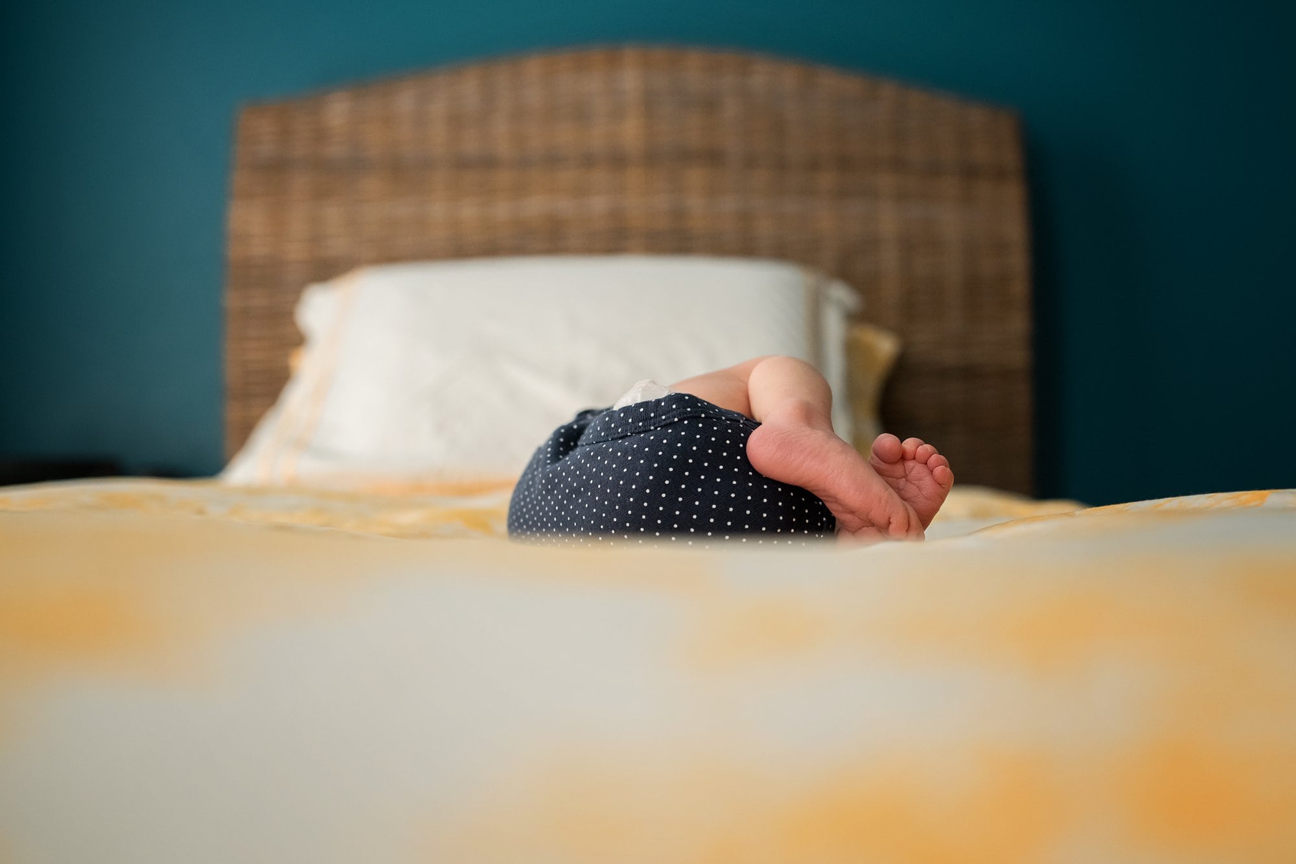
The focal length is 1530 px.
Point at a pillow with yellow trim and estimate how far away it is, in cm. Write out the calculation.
Location: (518, 360)
Edge pixels: (228, 468), (850, 292)
Size in pixels = √((850 − 228)² + (468 − 292)²) = 646 px
Actual size ≈ 68.5 cm
Depth = focal length × actual size ÷ size in pixels = 1530 × 68.5 ÷ 646 = 162.2 cm
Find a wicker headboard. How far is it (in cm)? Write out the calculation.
Location: (659, 198)
Edge pixels: (238, 165), (1022, 243)
Size in pixels = √((1022 − 238)² + (243 − 165)²) = 788 px
Actual size ≈ 102.3 cm
Depth = focal length × actual size ÷ size in pixels = 1530 × 102.3 ÷ 788 = 198.6 cm
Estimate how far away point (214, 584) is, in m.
0.619
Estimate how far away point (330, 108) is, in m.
1.986
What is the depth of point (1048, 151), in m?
2.150
